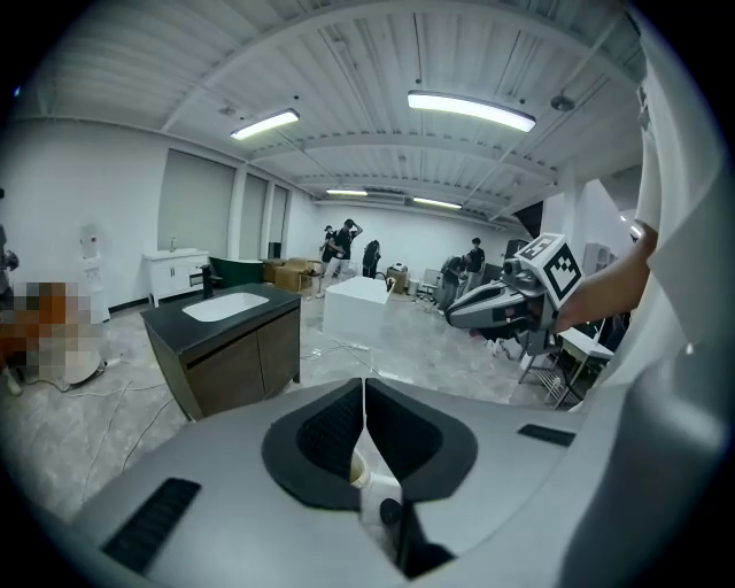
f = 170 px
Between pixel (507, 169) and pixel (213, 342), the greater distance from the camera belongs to pixel (507, 169).
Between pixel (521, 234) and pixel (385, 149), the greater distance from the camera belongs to pixel (521, 234).
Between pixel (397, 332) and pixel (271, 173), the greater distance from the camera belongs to pixel (271, 173).
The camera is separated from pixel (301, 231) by 5.21 metres.
